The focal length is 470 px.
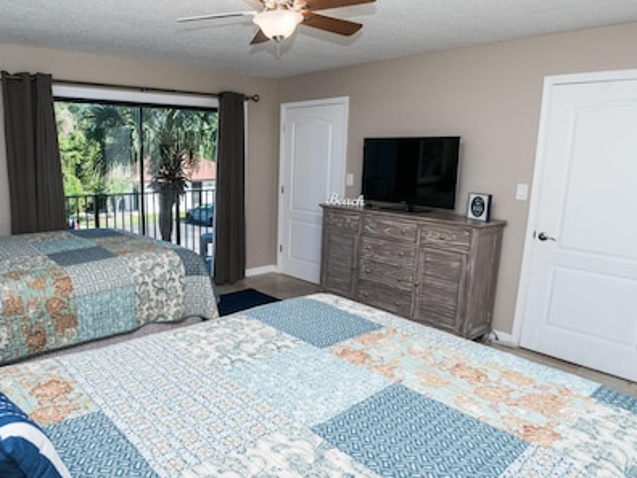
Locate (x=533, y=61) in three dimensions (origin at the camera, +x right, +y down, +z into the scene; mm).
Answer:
(1566, -1323, 3901)

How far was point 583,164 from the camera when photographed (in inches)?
148

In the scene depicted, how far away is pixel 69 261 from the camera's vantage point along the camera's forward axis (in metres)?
2.97

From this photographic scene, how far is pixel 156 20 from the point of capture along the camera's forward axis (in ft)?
10.3

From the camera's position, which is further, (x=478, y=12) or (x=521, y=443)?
(x=478, y=12)

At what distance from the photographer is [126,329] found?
3.01 metres

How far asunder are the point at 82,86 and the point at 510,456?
4.40 metres

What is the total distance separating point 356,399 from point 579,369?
9.50 ft

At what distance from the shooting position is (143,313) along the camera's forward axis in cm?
311

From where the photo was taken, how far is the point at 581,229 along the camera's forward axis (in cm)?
380

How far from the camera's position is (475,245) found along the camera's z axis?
3880mm

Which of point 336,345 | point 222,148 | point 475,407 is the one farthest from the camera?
point 222,148

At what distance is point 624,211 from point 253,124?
12.2 ft

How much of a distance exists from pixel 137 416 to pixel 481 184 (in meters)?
3.60

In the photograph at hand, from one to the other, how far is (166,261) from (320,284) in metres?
2.12

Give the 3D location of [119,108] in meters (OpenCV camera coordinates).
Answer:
(-2.07, -1.35, 4.68)

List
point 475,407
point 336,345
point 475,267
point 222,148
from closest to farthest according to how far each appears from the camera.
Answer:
point 475,407 → point 336,345 → point 475,267 → point 222,148

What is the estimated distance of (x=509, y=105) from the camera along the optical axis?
4.05 metres

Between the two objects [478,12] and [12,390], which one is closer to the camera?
[12,390]

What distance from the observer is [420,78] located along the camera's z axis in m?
4.53

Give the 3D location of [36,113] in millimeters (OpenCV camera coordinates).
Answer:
(-2513, -1122, 3897)

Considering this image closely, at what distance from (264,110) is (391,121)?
1.74 metres

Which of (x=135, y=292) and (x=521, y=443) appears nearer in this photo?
(x=521, y=443)
